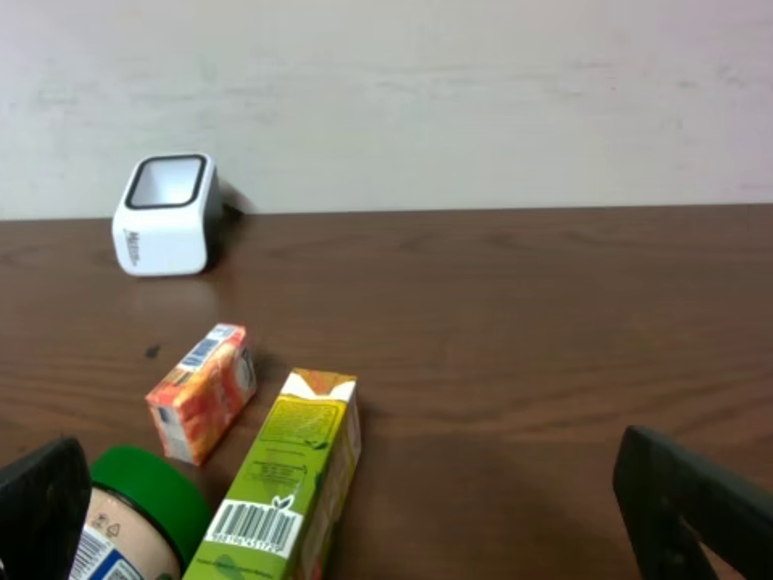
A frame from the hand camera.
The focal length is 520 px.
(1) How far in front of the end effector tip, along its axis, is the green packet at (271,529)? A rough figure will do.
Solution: 73 mm
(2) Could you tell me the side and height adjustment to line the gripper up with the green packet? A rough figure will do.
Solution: 28 mm left / 99 mm down
